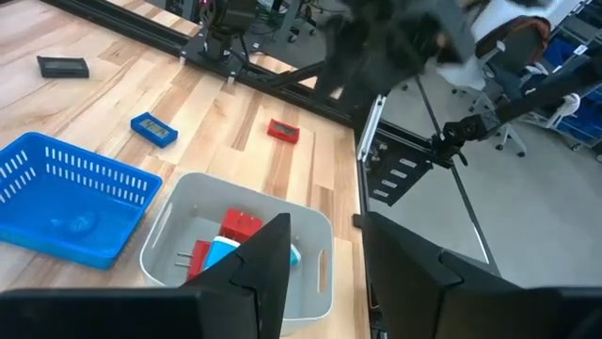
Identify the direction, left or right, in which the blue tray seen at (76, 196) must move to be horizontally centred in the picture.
right
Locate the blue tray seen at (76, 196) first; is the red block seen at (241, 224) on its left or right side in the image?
right
